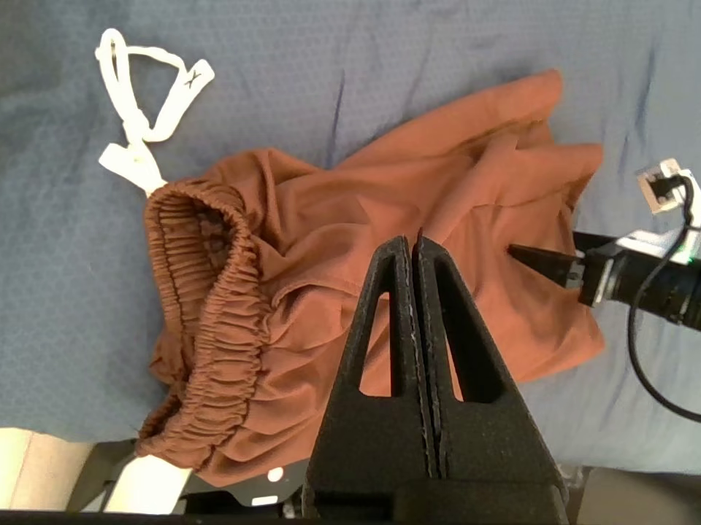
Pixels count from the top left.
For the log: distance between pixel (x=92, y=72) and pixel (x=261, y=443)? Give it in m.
Roughly 0.239 m in a straight line.
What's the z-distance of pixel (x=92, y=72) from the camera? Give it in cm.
Estimated at 27.3 cm.
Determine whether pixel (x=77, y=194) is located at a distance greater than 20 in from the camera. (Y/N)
N
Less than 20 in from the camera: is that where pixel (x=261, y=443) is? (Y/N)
Y
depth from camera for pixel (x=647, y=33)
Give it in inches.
Its depth is about 21.3 in.
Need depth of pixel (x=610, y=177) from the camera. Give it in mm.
It's about 541 mm away.
